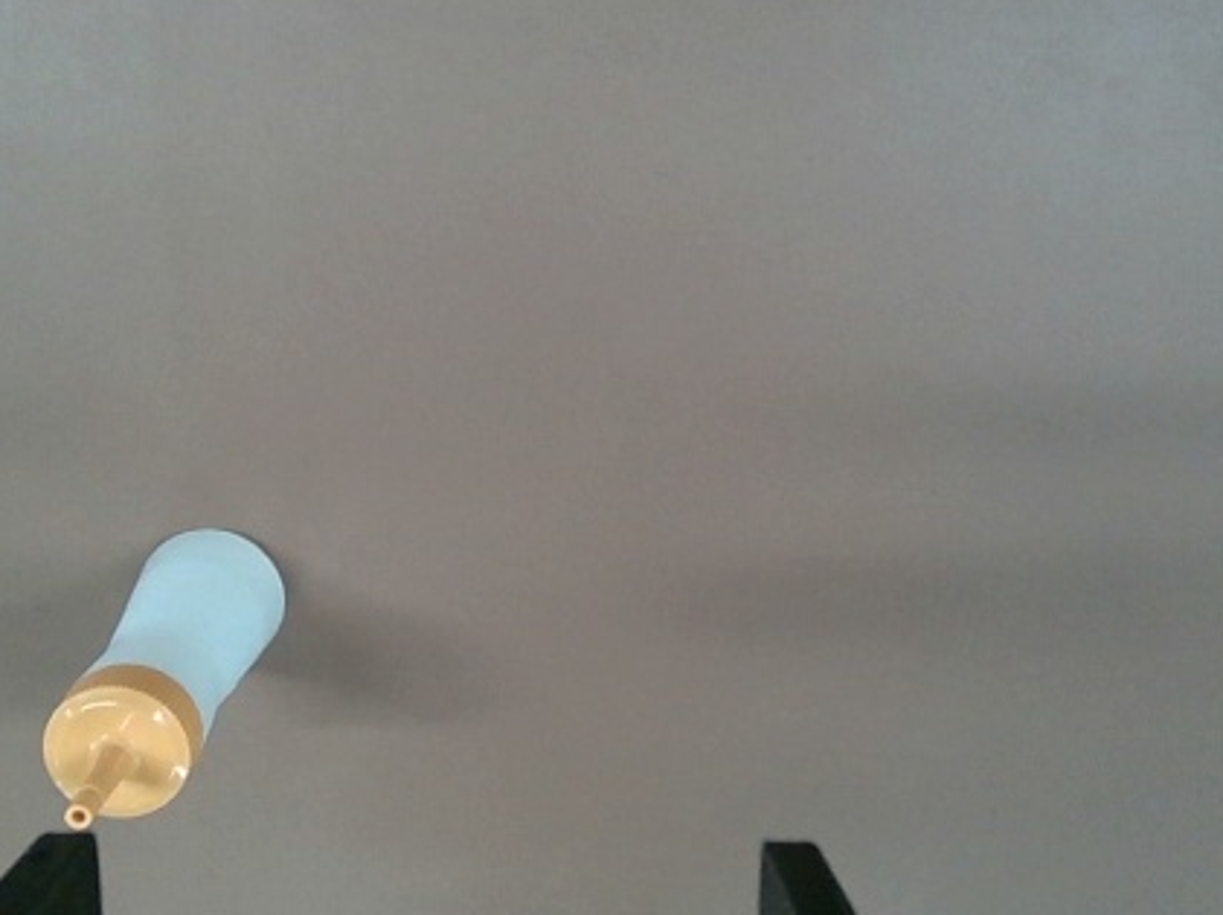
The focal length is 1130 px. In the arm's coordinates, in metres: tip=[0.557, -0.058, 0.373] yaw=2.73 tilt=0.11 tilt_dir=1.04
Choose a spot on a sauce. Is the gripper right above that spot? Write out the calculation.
Sauce: at (175, 666)
Going straight down, the gripper lands at: (492, 401)
Offset right in the image ≈ -0.119 m
Offset up in the image ≈ -0.076 m
Image right, in the arm's axes = (cos(yaw), sin(yaw)) = (cos(2.73), sin(2.73)) = (-0.916, 0.400)
Image up, in the arm's axes = (-sin(yaw), cos(yaw)) = (-0.400, -0.916)
Move = offset right · image right + offset up · image up = -0.119 · (-0.916, 0.400) + (-0.076) · (-0.400, -0.916) = (0.139, 0.022) m
Target = tip + move = (0.557, -0.058) + (0.139, 0.022) = (0.696, -0.036) m
Length of the move = √(0.139² + 0.022²) = 0.141 m
Lined up (within 0.02 m)? 0.141 ≥ 0.02, so no
